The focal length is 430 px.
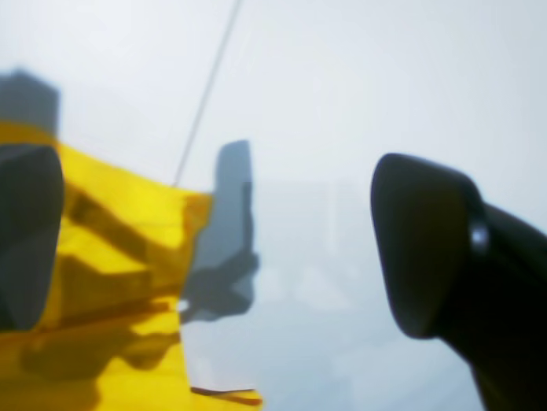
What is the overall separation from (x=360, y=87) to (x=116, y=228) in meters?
0.124

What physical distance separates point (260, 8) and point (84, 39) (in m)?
0.068

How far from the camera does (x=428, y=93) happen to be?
22.2cm

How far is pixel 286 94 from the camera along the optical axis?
186 millimetres

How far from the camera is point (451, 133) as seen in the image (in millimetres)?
237

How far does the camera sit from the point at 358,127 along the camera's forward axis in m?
0.209

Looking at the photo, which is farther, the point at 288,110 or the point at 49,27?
the point at 288,110

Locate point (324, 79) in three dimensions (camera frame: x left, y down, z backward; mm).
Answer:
(-21, -55, -192)

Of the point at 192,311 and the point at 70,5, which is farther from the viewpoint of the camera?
the point at 192,311

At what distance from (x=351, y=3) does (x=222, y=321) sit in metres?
0.154

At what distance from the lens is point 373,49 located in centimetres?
19.9

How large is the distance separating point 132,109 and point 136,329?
0.096 meters

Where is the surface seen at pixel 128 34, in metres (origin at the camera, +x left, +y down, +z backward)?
(0.052, -0.061, -0.150)

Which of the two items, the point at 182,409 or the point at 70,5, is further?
the point at 182,409

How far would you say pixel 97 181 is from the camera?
0.158 m

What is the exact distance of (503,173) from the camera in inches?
10.50

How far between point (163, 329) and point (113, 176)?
7.5 cm

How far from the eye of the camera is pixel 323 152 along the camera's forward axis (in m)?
0.205

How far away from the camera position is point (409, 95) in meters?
0.217

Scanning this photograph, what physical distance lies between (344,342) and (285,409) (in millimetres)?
52

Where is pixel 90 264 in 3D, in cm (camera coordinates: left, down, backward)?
(7.4, 2.4, -16.6)
